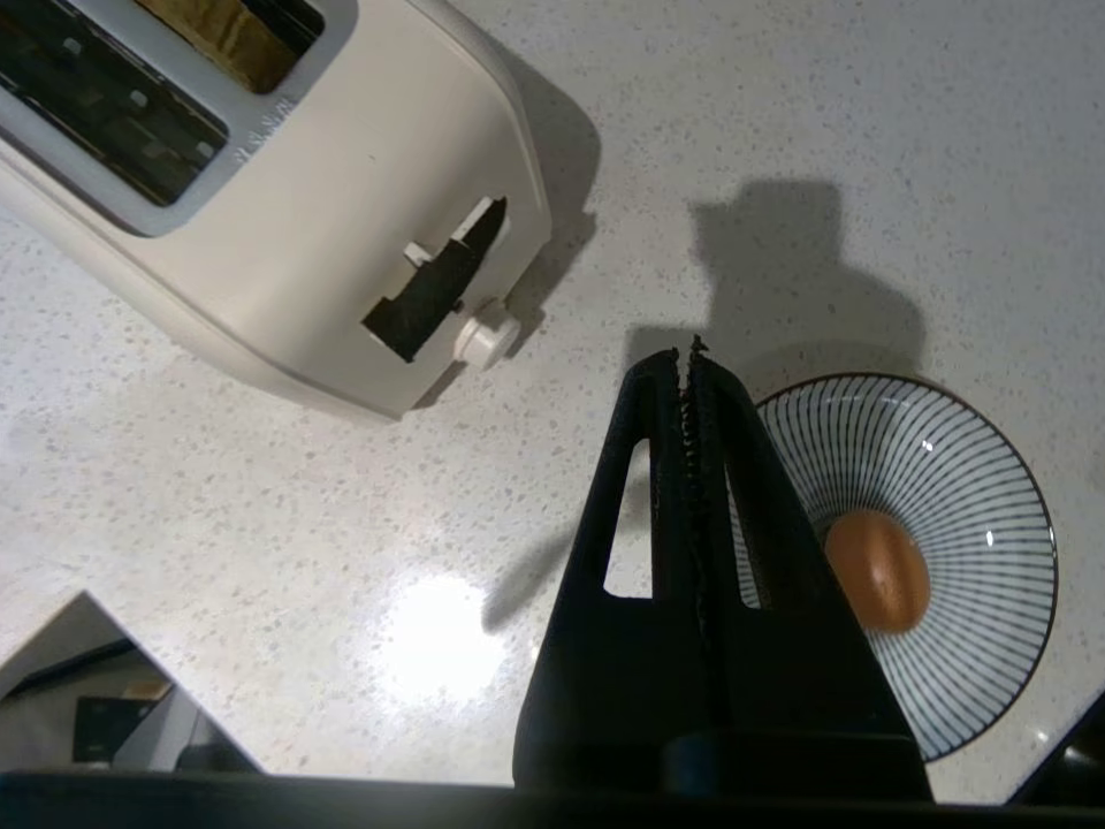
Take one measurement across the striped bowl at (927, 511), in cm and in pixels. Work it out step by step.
True span ≈ 16.0 cm
Endpoints: (861, 374), (1016, 696)
Span in the image = √((1016 - 861)² + (696 - 374)²) = 357 px
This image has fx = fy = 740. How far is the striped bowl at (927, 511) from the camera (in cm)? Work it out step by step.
Depth = focal length × true span / span in the image = 740 × 16.0 / 357 = 33.2 cm
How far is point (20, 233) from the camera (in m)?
0.346
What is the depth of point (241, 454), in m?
0.344
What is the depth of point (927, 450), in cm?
33.4
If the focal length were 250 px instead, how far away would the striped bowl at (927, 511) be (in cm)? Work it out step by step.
Depth = focal length × true span / span in the image = 250 × 16.0 / 357 = 11.2 cm
